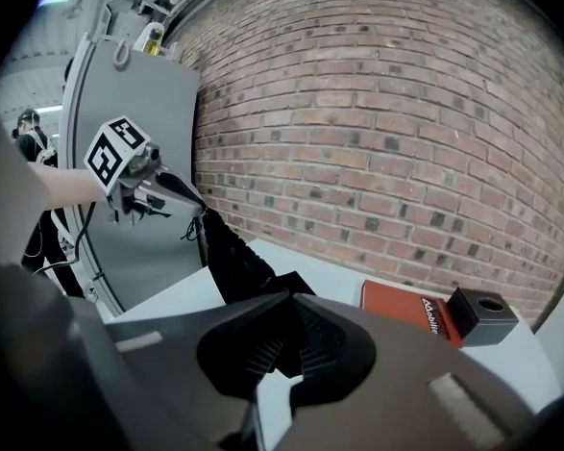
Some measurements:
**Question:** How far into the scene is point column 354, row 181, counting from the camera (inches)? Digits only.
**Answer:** 14.7

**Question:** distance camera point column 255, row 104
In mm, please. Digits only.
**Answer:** 442

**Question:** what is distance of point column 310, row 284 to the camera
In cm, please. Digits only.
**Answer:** 38.0

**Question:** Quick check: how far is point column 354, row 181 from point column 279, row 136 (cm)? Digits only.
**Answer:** 28.6

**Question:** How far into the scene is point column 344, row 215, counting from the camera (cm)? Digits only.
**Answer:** 41.6

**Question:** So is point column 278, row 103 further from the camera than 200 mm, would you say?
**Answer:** Yes

